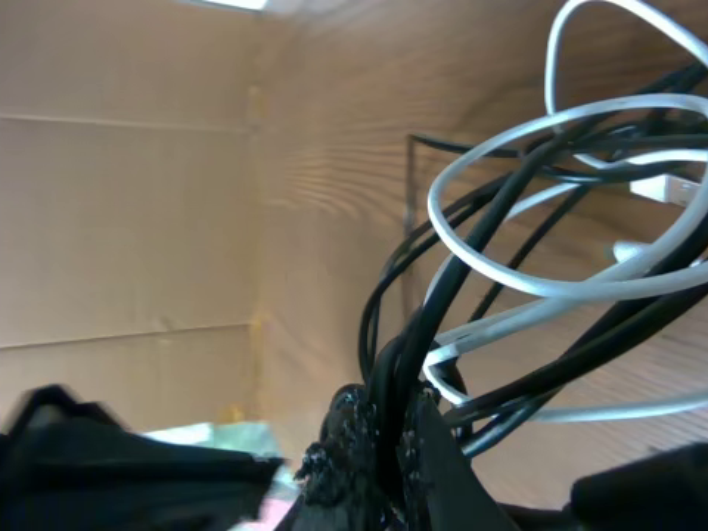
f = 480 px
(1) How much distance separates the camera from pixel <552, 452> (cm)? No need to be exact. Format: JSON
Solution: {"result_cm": 26}
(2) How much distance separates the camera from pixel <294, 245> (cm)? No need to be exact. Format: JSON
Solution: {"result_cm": 71}
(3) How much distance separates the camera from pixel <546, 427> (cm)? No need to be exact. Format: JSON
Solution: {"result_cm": 26}
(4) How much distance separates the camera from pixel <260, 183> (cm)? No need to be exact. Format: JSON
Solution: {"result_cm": 91}
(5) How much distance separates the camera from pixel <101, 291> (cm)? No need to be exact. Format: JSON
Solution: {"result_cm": 87}
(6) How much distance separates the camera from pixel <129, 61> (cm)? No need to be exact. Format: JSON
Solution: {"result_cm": 83}
